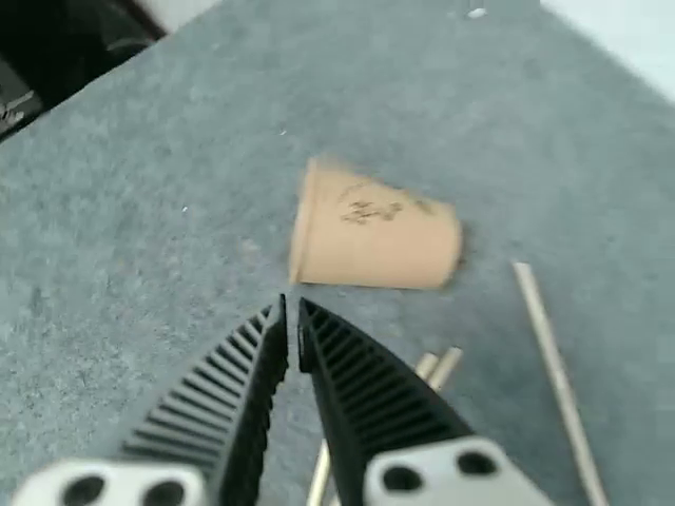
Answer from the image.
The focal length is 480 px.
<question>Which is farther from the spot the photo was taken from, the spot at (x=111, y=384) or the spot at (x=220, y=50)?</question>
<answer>the spot at (x=220, y=50)</answer>
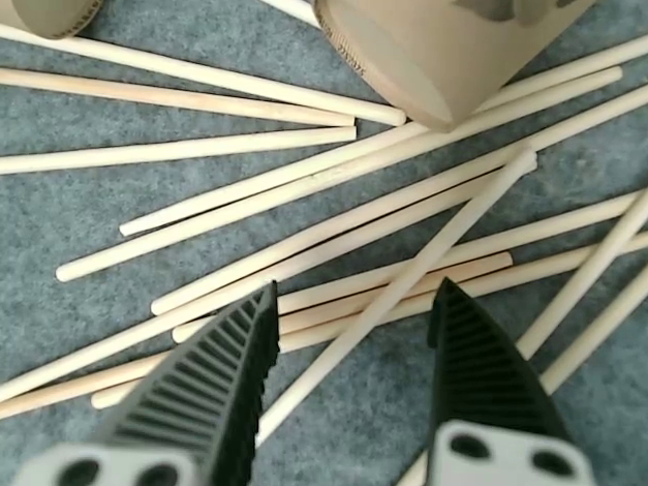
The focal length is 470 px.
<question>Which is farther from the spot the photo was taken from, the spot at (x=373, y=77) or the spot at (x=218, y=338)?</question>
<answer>the spot at (x=373, y=77)</answer>
